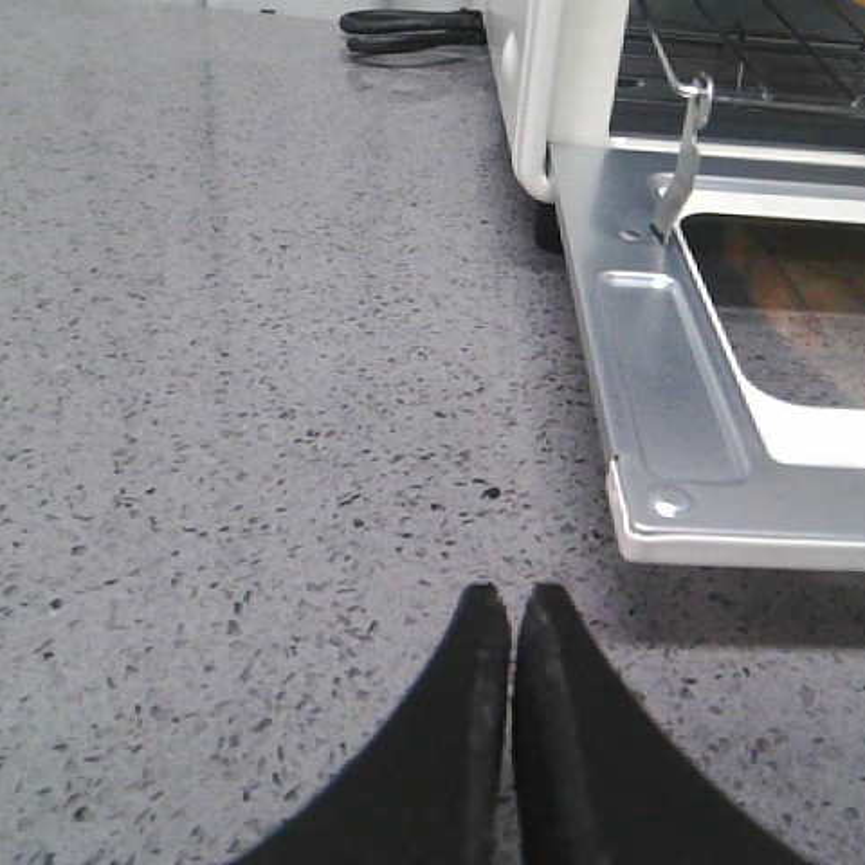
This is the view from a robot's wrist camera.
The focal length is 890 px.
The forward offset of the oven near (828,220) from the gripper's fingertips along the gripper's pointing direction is 160 millimetres.
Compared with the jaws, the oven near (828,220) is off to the right.
